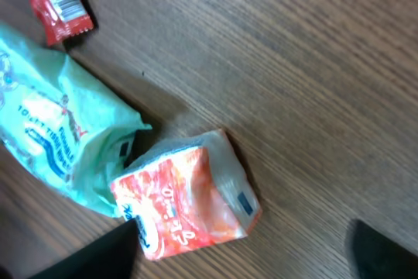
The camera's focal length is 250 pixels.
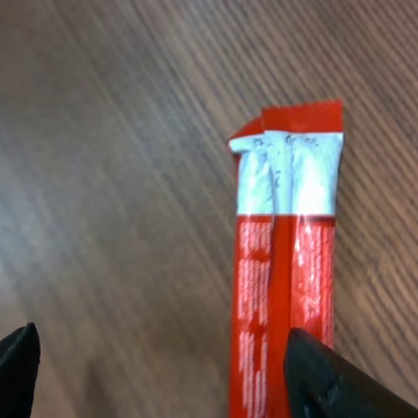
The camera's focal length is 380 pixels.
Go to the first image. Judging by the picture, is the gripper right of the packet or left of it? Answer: Right
